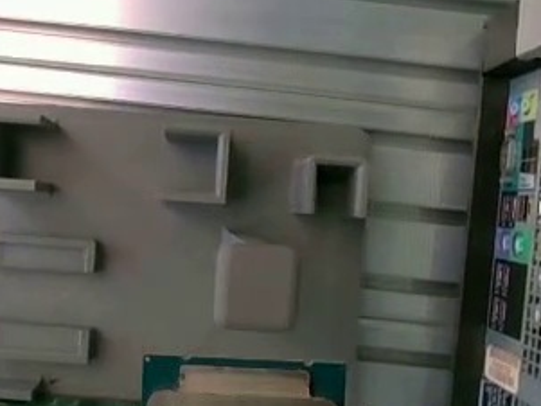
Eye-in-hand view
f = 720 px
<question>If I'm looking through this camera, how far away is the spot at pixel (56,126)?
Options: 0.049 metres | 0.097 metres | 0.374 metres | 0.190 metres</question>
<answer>0.374 metres</answer>
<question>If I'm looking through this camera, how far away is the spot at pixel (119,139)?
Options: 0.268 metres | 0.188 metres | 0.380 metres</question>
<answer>0.380 metres</answer>
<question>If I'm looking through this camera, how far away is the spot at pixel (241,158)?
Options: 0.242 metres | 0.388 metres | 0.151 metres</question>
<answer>0.388 metres</answer>
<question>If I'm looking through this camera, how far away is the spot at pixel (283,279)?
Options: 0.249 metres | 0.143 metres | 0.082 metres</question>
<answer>0.249 metres</answer>
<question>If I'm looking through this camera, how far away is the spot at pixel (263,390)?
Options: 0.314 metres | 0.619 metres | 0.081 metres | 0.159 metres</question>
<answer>0.159 metres</answer>
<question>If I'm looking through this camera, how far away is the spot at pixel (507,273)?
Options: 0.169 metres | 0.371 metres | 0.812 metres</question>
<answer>0.371 metres</answer>
